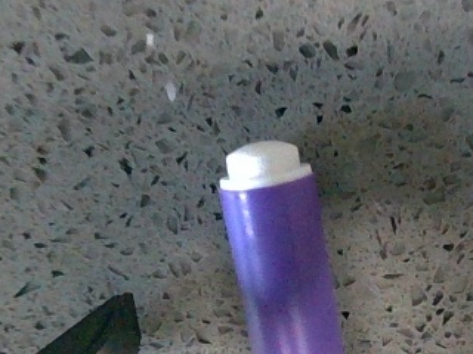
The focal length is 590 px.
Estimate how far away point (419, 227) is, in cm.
10.3
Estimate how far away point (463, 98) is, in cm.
10.0
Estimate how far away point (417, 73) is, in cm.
9.9
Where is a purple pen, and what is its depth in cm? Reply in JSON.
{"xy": [269, 191], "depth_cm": 9.0}
